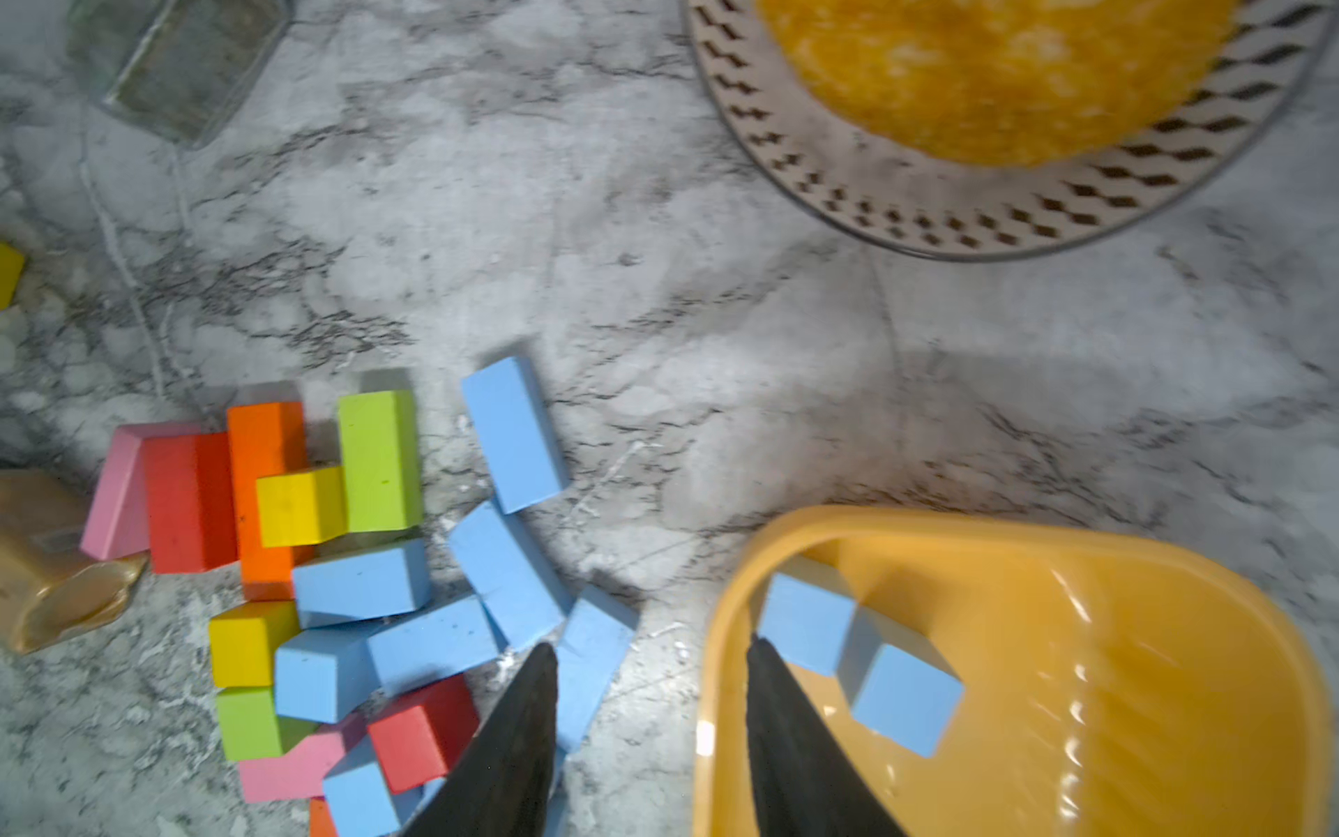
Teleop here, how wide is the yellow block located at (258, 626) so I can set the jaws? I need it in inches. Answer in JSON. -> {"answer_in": 1.3}
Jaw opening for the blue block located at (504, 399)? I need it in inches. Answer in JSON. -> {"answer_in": 1.3}
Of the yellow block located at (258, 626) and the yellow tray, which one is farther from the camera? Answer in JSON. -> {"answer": "yellow block"}
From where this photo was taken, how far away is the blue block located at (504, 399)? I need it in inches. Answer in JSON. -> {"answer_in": 8.2}
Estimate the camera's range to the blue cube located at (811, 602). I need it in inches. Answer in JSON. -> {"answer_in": 6.7}
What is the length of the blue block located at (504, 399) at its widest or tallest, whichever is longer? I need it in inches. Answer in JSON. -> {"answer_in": 2.4}
